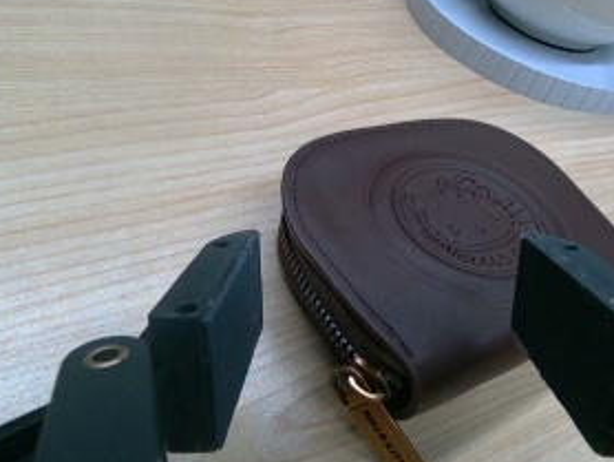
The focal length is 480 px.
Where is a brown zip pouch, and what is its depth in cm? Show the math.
Position in the image: (416, 197)
Edges: (321, 139), (516, 365)
Apparent span = sqrt((516 - 321)^2 + (365 - 139)^2) = 298 px
True span ≈ 8.5 cm
Distance from the camera = focal length * true span / apparent span = 480 * 8.5 / 298 = 13.7 cm
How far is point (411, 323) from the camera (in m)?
0.114
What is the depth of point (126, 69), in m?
0.193
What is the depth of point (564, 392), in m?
0.083
